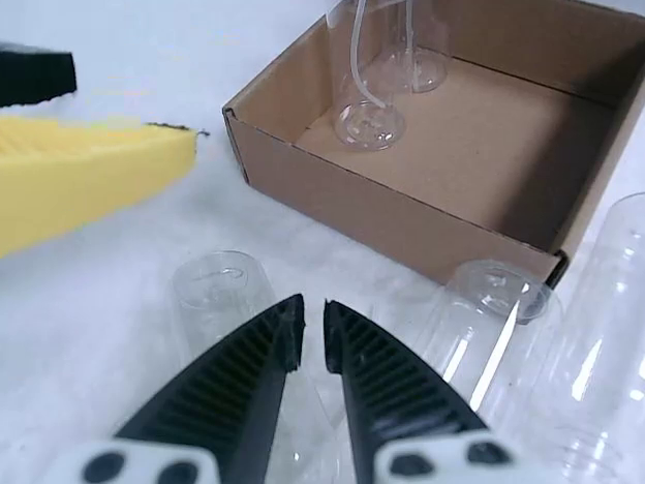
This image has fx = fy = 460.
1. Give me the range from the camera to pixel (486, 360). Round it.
It's 19 centimetres away.
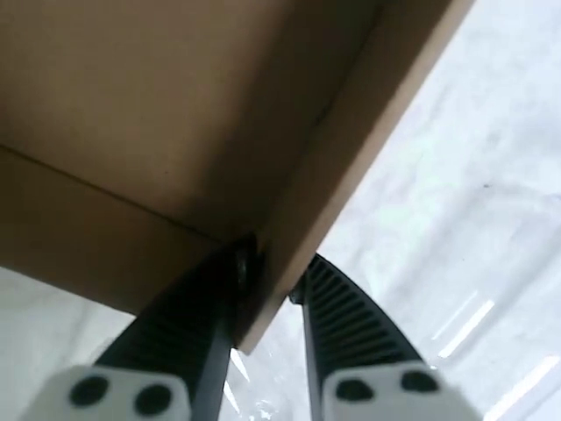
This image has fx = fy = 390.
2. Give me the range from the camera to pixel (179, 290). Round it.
It's 10 centimetres away.
